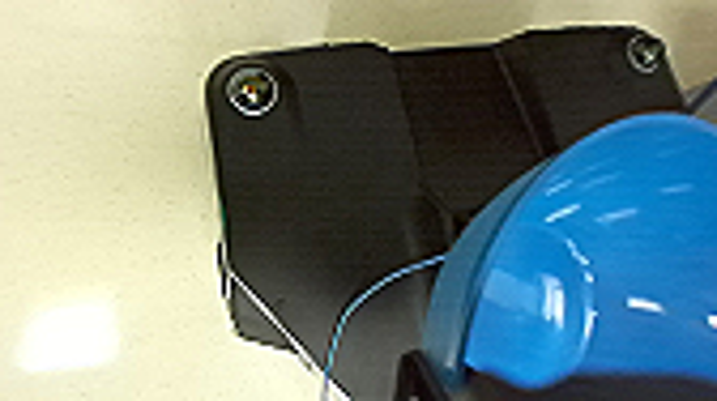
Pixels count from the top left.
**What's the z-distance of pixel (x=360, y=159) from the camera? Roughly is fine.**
about 17 inches

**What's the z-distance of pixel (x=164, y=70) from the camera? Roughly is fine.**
about 28 inches

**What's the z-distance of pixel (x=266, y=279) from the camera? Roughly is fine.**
about 16 inches

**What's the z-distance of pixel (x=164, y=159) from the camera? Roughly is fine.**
about 27 inches

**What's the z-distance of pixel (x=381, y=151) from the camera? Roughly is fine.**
about 17 inches

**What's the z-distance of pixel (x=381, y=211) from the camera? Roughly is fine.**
about 16 inches

